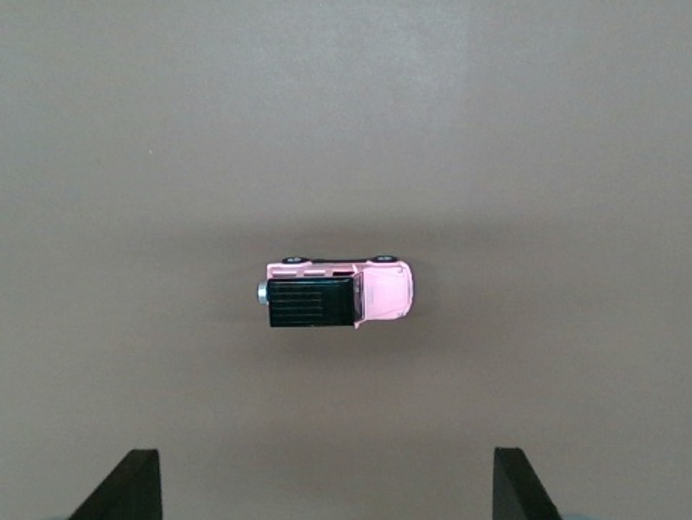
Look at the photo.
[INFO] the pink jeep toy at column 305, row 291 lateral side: left
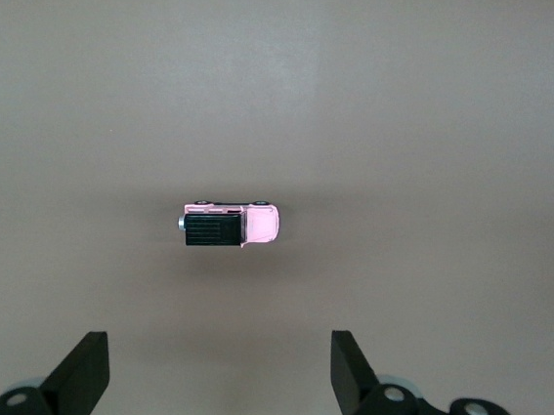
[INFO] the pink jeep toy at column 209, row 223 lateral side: left
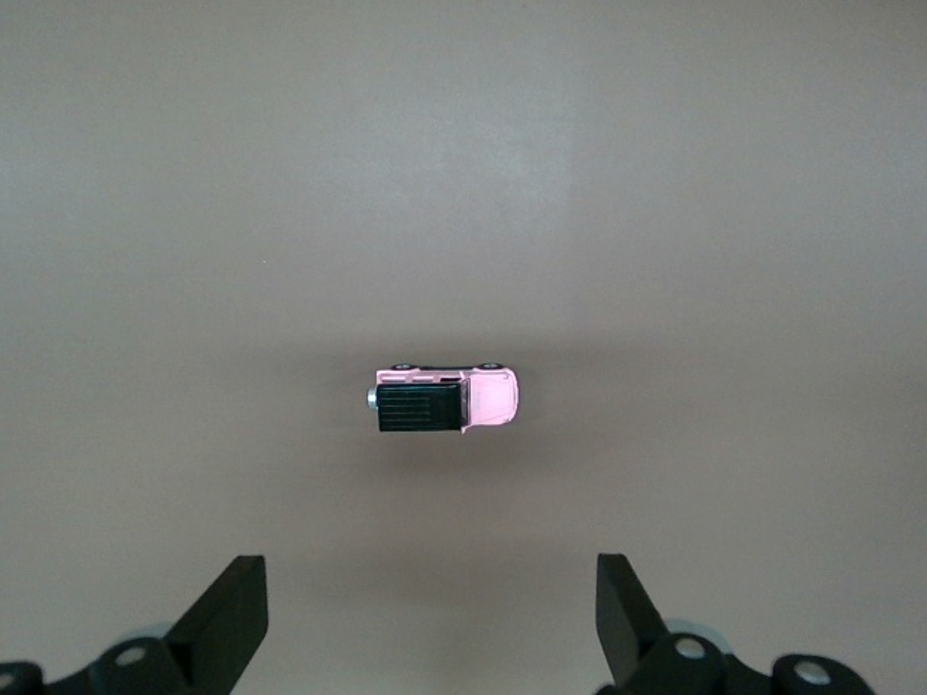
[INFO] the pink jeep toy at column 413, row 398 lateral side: left
